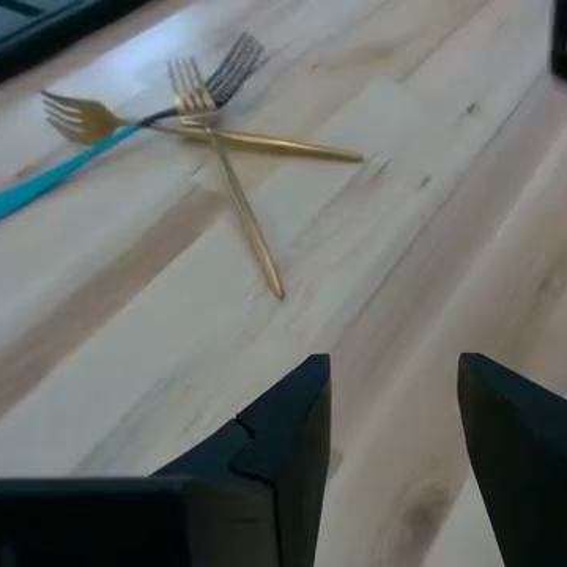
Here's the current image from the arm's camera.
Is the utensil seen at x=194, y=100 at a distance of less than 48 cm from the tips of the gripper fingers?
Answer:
Yes.
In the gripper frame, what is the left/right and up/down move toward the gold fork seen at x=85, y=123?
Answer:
Left: 17.7 cm, up: 4.4 cm.
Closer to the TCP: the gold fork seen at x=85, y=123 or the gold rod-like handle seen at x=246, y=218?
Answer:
The gold rod-like handle.
